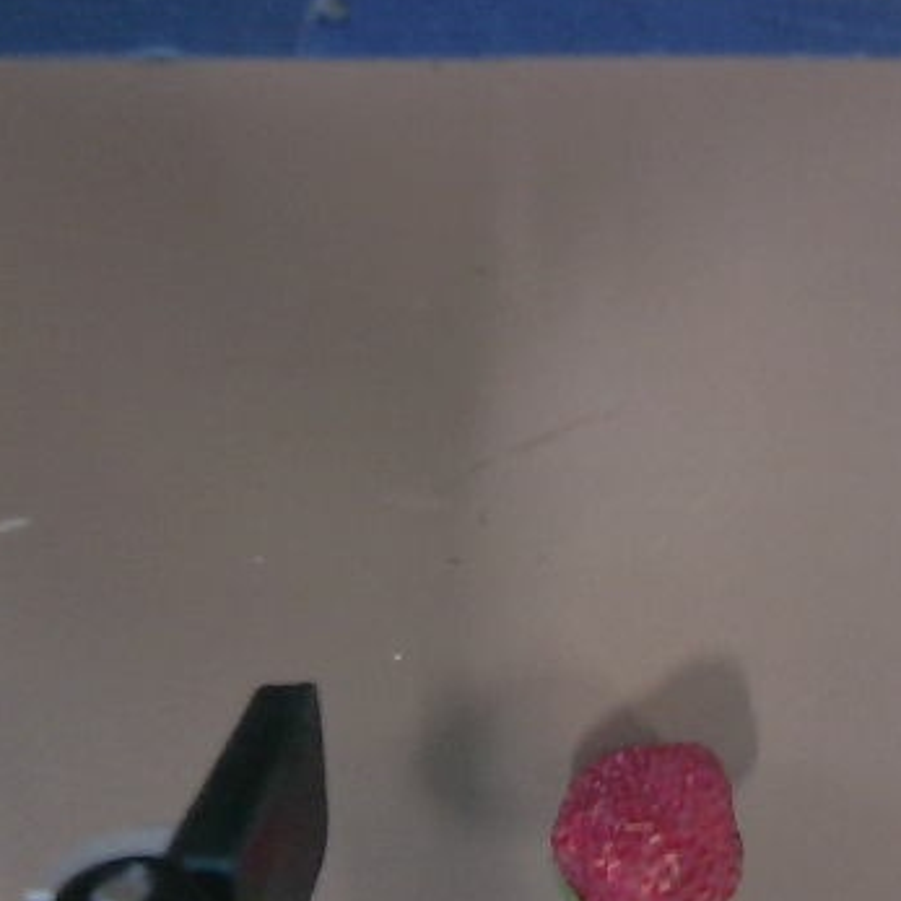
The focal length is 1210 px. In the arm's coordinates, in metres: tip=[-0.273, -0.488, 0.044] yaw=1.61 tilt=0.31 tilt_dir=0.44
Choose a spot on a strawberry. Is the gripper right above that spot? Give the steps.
Strawberry: at (647, 845)
Where the gripper would land: (624, 557)
Gap right in the picture ≈ -0.001 m
Gap up in the picture ≈ -0.039 m
Picture right, in the arm's axes = (cos(yaw), sin(yaw)) = (cos(1.61), sin(1.61)) = (-0.039, 0.999)
Picture up, in the arm's axes = (-sin(yaw), cos(yaw)) = (-0.999, -0.039)
Move = gap right * picture right + gap up * picture up = -0.001 * (-0.039, 0.999) + (-0.039) * (-0.999, -0.039) = (0.039, 0.001) m
Goal = tip + move = (-0.273, -0.488) + (0.039, 0.001) = (-0.234, -0.487) m
Distance to move = sqrt(0.039^2 + 0.001^2) = 0.039 m
Lined up (within 0.02 m)? 0.039 >= 0.02, so no
